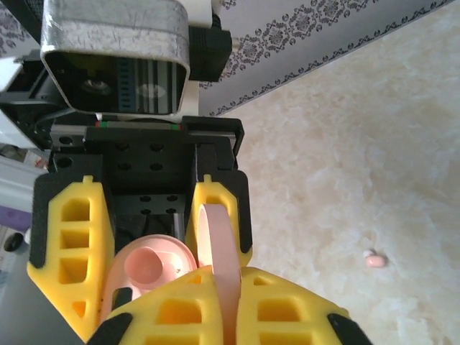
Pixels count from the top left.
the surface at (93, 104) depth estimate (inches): 4.2
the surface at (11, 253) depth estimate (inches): 27.6
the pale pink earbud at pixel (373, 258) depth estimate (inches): 14.0
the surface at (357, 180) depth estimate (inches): 16.8
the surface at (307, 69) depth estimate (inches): 26.4
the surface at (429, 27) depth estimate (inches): 20.7
